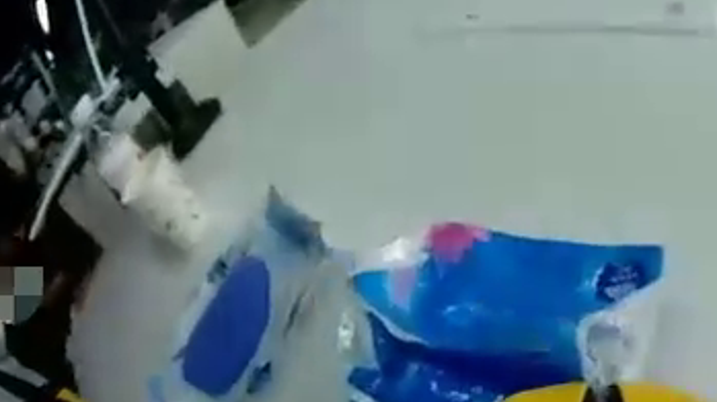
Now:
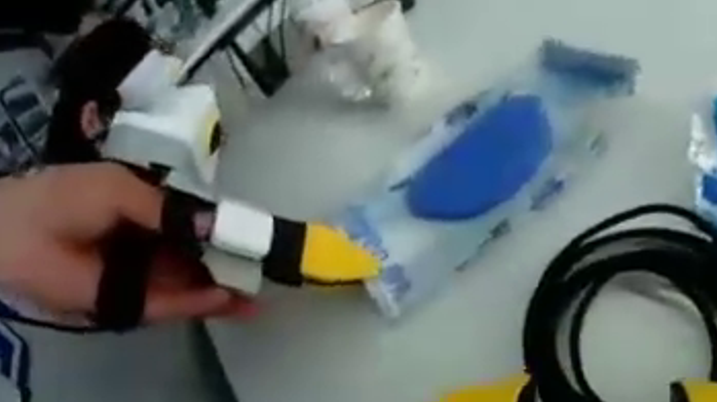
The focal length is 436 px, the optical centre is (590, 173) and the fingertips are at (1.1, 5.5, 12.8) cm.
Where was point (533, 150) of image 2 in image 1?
[255, 323]
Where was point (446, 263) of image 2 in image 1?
out of view
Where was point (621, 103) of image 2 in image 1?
[317, 266]
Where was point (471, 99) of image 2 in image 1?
[225, 254]
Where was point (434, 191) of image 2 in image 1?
[195, 365]
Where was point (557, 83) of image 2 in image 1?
[276, 241]
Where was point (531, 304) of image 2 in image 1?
out of view
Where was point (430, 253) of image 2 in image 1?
out of view
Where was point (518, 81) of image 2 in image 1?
[258, 230]
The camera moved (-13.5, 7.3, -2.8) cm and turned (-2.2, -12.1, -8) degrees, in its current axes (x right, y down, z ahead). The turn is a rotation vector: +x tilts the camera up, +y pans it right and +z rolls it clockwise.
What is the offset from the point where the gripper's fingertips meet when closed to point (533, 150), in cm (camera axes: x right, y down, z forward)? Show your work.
Same point in image 1: (255, 323)
Lens distortion: too large to triangulate
Estimated depth: about 26.7 cm
Right of the camera = (x - centre x) * depth / focal length = (533 - 590) * 26.7 / 436 = -3.5 cm
Down from the camera = (y - centre y) * depth / focal length = (150 - 173) * 26.7 / 436 = -1.4 cm
Offset = (right, down, depth) - fingertips = (-3.5, -1.4, 26.7) - (1.1, 5.5, 12.8) = (-4.6, -6.9, 13.9) cm
Between the fingers? no
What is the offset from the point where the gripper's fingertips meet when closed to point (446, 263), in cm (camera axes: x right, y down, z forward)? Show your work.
Same point in image 1: out of view, so can't triangulate
Estimated depth: about 22.8 cm
Right of the camera: about -7.9 cm
Down from the camera: about 5.0 cm
Offset = (right, down, depth) - fingertips = (-7.9, 5.0, 22.8) - (1.1, 5.5, 12.8) = (-9.0, -0.5, 10.0) cm
Between the fingers? no
